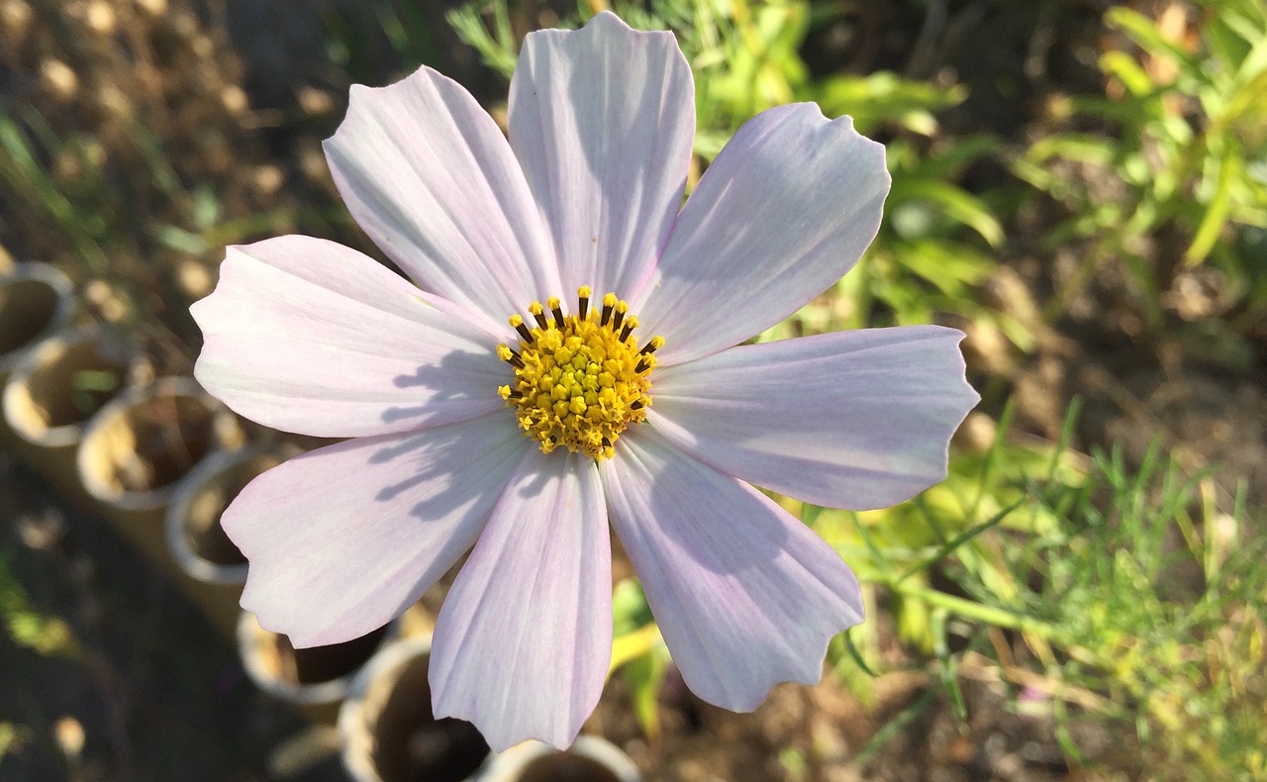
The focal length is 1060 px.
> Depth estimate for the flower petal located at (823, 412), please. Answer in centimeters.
~9.9 centimeters
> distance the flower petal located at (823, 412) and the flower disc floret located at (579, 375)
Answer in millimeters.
~26 millimeters
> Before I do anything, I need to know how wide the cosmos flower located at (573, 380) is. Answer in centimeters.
~7.2 centimeters
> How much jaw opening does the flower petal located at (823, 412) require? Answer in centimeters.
~1.6 centimeters
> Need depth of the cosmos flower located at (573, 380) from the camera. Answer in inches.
~4.3 inches
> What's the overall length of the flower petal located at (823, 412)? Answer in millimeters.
~30 millimeters
